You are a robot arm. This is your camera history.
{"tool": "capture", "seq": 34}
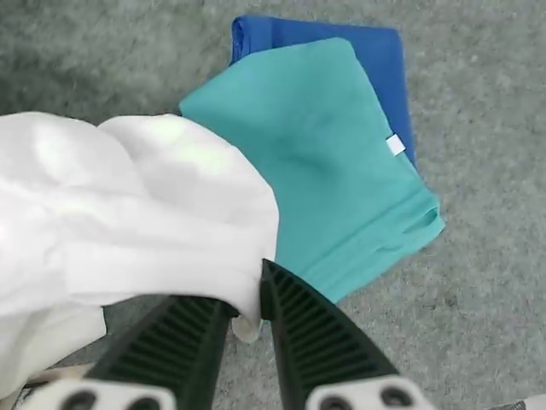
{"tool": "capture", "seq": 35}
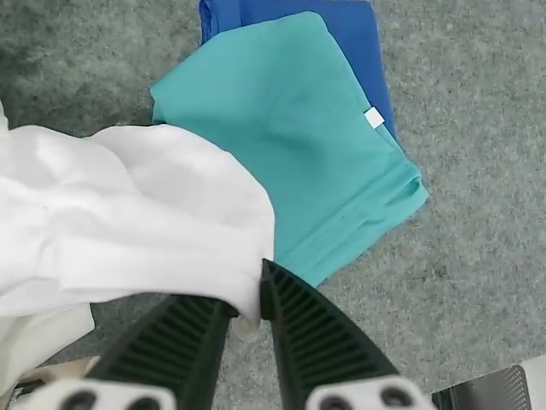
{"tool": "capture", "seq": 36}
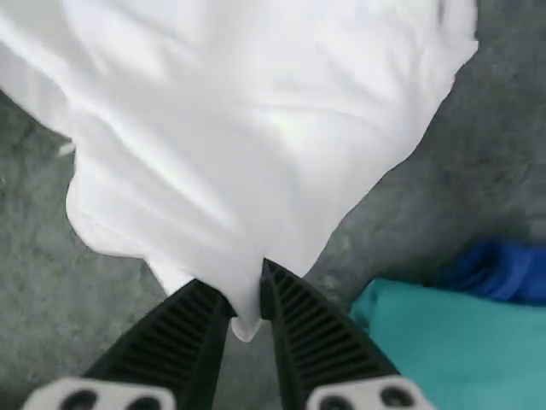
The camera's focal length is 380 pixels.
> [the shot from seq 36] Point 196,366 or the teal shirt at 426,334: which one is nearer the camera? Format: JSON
{"value": "point 196,366"}
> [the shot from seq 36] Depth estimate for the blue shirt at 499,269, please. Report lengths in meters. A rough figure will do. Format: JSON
{"value_m": 0.21}
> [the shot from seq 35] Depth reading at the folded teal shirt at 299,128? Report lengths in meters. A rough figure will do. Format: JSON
{"value_m": 0.26}
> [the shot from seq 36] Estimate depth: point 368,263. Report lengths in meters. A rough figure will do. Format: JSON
{"value_m": 0.24}
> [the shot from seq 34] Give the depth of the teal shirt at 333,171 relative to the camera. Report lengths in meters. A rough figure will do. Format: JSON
{"value_m": 0.26}
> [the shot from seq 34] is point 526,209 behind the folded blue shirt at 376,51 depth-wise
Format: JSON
{"value": true}
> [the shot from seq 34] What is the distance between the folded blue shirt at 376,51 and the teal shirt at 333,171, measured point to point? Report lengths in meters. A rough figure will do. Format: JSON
{"value_m": 0.11}
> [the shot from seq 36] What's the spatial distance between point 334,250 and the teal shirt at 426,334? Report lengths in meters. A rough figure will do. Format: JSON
{"value_m": 0.07}
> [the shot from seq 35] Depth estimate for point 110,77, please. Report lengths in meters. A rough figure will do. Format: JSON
{"value_m": 0.26}
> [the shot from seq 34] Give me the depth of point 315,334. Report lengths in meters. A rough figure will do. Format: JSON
{"value_m": 0.10}
